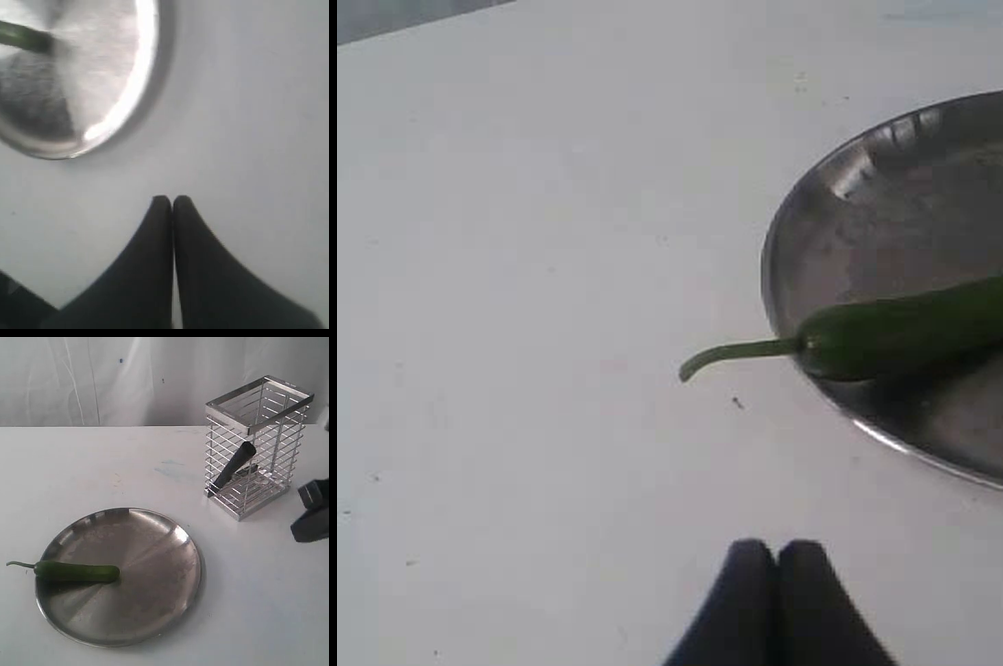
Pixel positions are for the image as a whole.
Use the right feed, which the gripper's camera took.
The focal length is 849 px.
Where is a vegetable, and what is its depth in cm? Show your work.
Location: (957, 315)
Edges: (889, 298), (908, 375)
Span in the image = √((908 − 889)² + (375 − 298)²) = 79 px
True span ≈ 2.8 cm
Distance = focal length × true span / span in the image = 849 × 2.8 / 79 = 30.1 cm
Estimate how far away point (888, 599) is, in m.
0.245
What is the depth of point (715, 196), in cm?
42.6
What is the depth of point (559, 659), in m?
0.243
